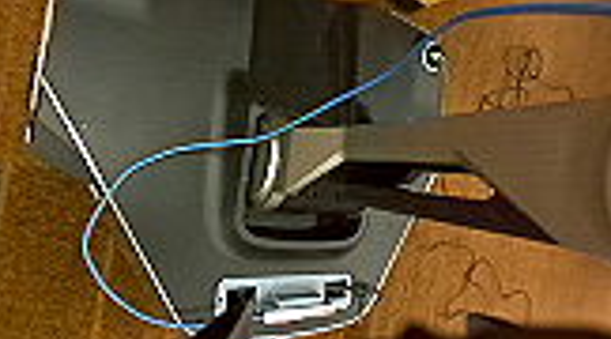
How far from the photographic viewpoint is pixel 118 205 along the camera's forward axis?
37.8cm

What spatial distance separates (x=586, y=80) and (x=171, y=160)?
6.454 ft

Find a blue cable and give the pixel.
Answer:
(175, 152)

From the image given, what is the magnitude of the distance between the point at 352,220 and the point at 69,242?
1.723 feet

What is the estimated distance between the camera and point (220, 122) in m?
0.434

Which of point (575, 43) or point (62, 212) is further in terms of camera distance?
point (575, 43)

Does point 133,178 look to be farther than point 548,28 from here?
No

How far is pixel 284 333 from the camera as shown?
492mm

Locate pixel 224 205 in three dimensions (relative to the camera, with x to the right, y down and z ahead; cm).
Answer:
(-10.1, 4.5, 42.3)

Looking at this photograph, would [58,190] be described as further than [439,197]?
Yes

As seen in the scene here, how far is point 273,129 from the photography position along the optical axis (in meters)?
0.406

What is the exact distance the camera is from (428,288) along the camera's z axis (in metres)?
1.139

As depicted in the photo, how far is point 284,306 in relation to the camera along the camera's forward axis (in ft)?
1.556

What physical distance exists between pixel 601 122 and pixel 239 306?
0.173 metres

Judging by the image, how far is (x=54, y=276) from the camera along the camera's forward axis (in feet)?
2.044

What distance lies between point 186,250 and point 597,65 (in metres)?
2.093

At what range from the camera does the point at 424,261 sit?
3.669ft

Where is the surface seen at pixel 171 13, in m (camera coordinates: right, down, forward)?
(-0.164, -0.192, 0.420)
